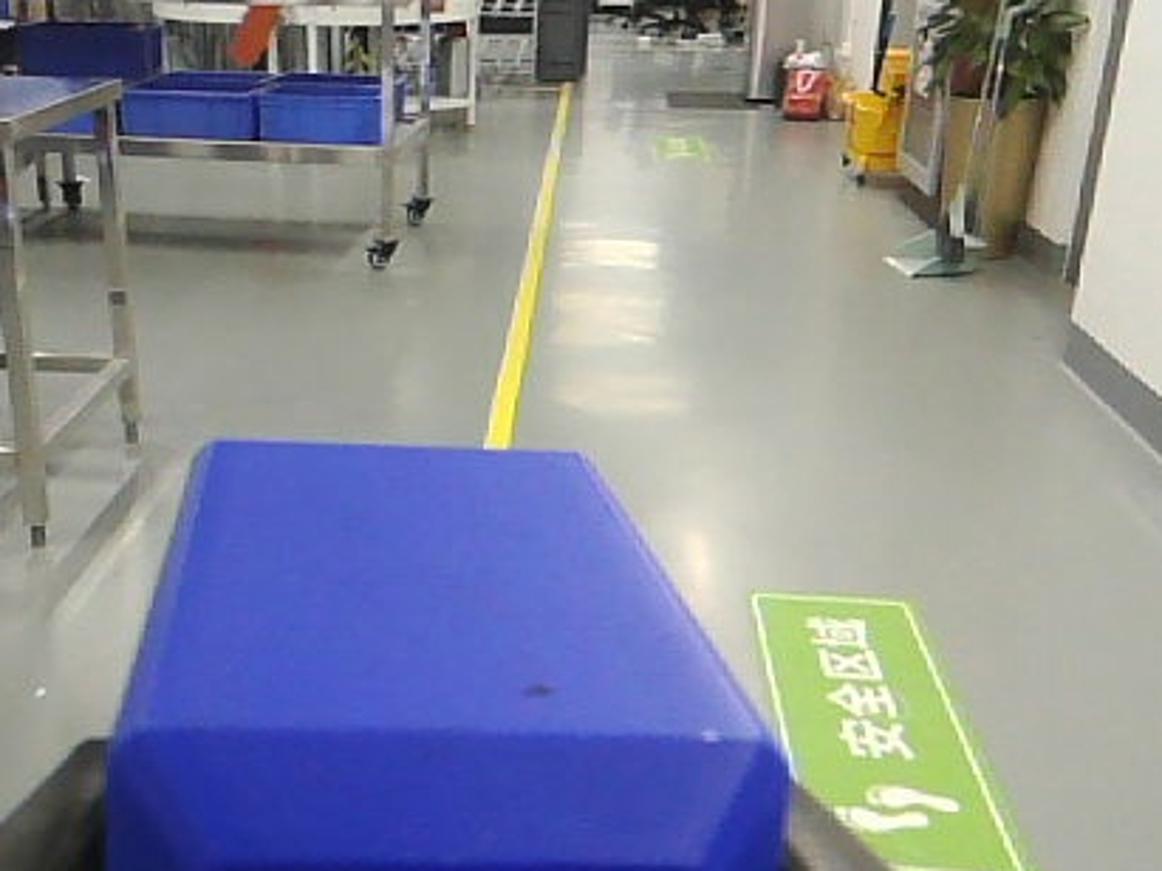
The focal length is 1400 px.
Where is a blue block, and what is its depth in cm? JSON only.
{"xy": [445, 714], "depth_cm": 9.3}
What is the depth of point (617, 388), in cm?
348.0
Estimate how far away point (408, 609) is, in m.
0.107
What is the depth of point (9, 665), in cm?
217.2
